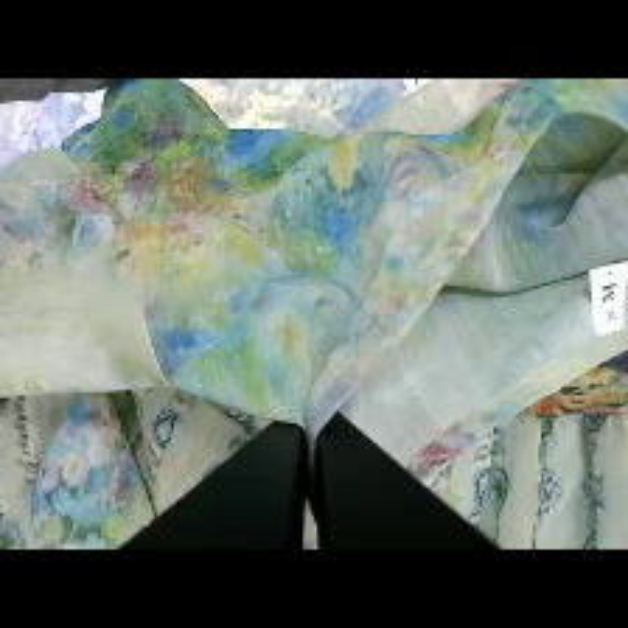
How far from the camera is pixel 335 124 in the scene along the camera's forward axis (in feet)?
0.98

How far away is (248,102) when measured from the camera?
301 millimetres

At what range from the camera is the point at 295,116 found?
0.30m
